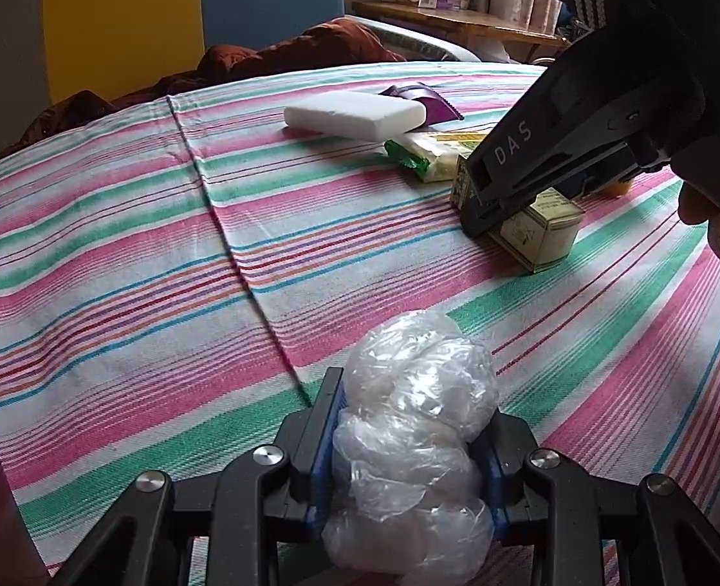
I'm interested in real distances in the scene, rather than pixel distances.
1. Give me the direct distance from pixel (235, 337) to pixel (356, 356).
5.8 centimetres.
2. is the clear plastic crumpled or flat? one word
Crumpled
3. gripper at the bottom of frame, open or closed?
Closed on an object
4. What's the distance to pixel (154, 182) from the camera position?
22.2 centimetres.
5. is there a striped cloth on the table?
Yes, a striped cloth covers the table.
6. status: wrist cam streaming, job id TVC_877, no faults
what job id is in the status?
The job id is TVC_877.
